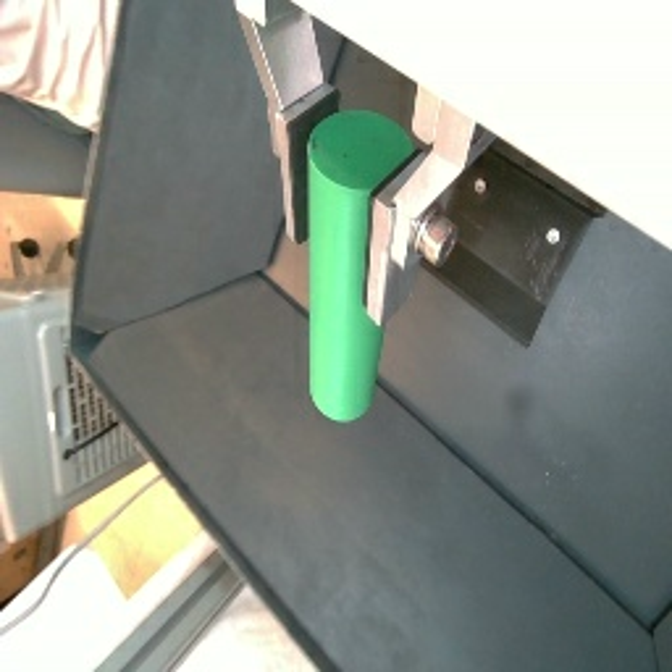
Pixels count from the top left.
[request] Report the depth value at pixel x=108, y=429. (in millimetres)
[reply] 855 millimetres
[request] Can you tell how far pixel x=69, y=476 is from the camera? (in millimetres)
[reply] 809 millimetres
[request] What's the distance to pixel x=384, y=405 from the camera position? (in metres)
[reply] 0.464 metres
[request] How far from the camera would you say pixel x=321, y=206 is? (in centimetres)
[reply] 12.0 centimetres
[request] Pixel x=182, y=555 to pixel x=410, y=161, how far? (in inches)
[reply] 17.9 inches
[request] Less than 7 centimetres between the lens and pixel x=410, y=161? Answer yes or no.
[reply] no
